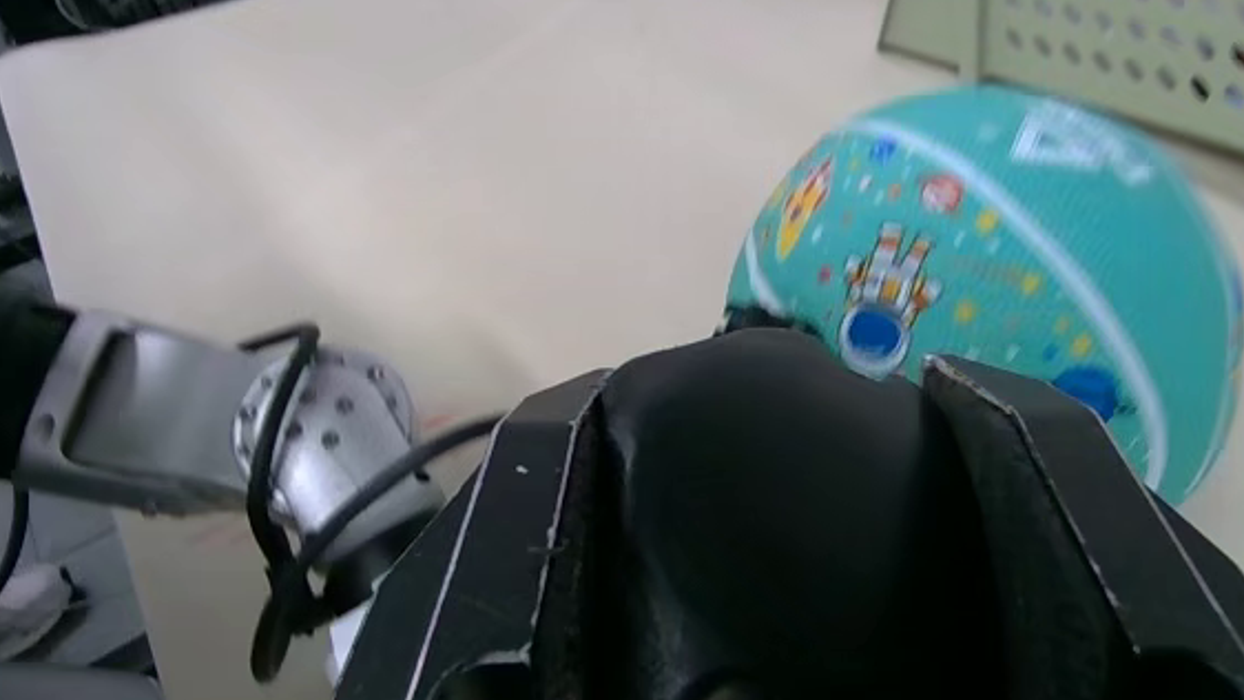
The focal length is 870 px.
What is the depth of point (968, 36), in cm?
53.7
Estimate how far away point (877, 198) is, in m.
0.263
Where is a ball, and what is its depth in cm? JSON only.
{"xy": [1001, 227], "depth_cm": 24.6}
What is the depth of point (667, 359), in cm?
8.6
